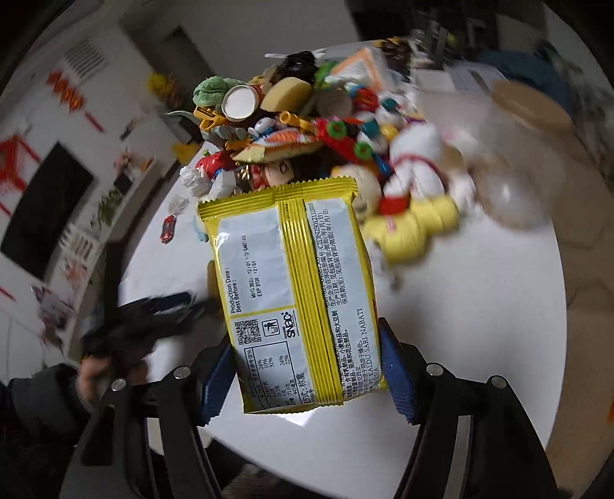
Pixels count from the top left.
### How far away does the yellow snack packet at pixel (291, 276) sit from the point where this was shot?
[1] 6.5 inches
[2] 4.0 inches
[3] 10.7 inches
[2] 4.0 inches

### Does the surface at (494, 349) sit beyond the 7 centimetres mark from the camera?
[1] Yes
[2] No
[1] Yes

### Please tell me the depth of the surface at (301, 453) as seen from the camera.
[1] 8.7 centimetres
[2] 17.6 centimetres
[2] 17.6 centimetres

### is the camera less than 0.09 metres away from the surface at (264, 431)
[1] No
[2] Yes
[1] No

